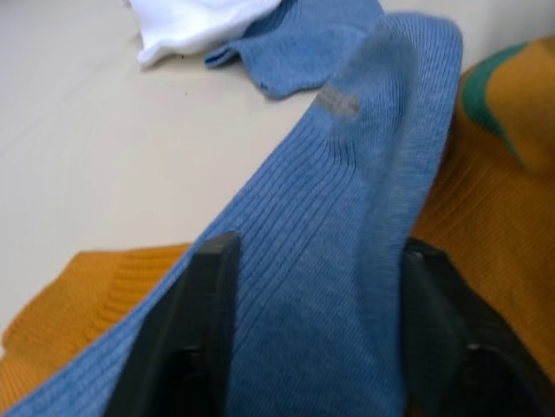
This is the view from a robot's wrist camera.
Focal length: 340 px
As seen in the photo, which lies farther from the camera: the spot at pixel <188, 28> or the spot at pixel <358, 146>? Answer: The spot at pixel <188, 28>
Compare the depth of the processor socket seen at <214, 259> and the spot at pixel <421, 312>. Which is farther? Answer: Not visible
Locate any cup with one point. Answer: No cup visible
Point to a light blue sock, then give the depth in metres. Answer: <347, 261>, 0.098 metres
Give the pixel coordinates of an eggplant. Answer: Can't see any eggplant
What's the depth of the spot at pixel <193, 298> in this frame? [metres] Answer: 0.067 metres
